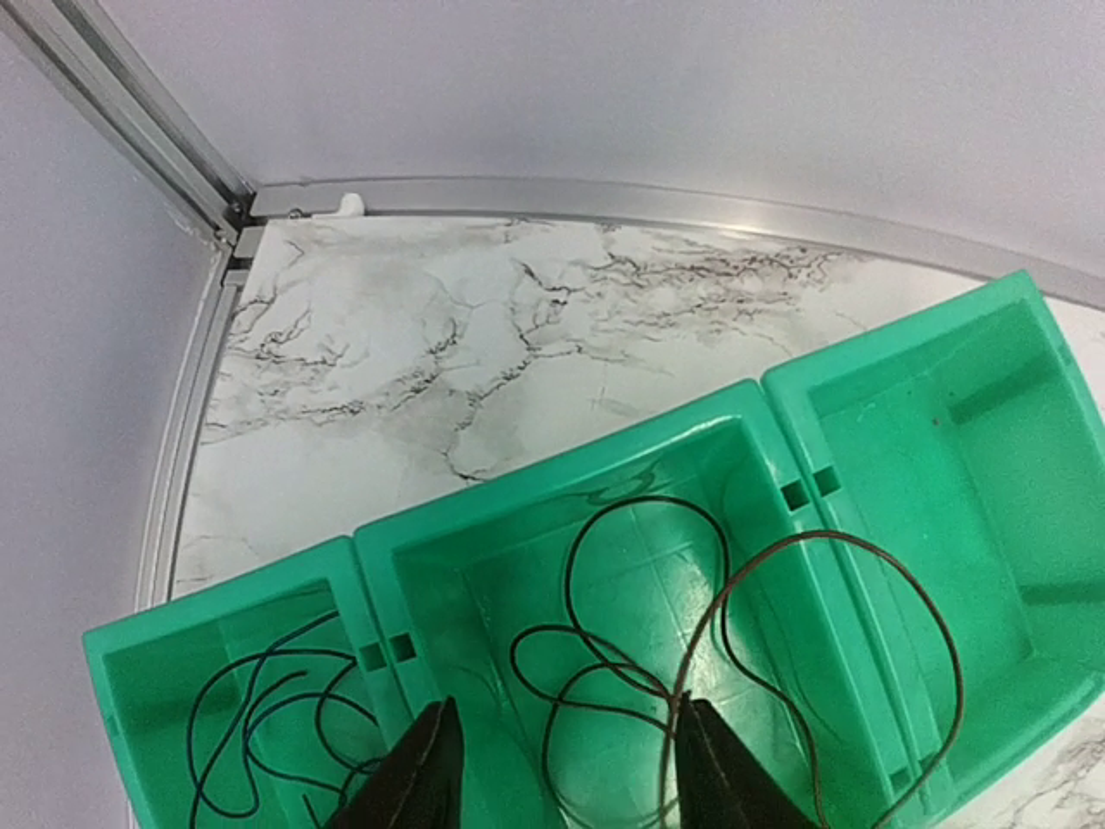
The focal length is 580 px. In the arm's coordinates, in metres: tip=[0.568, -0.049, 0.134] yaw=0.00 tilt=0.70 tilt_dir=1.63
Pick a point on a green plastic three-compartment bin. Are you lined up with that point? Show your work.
Green plastic three-compartment bin: at (938, 436)
Where the gripper would land, going straight down: (588, 652)
Offset right in the image ≈ 0.158 m
Offset up in the image ≈ 0.079 m
Image right, in the arm's axes = (cos(yaw), sin(yaw)) = (cos(0.00), sin(0.00)) = (1.000, 0.000)
Image up, in the arm's axes = (-sin(yaw), cos(yaw)) = (0.000, 1.000)
Move = offset right * image right + offset up * image up = 0.158 * (1.000, 0.000) + 0.079 * (0.000, 1.000) = (0.158, 0.079) m
Goal = tip + move = (0.568, -0.049) + (0.158, 0.079) = (0.726, 0.030) m
Length of the move = sqrt(0.158^2 + 0.079^2) = 0.177 m
Lined up (within 0.02 m)? 0.177 >= 0.02, so no
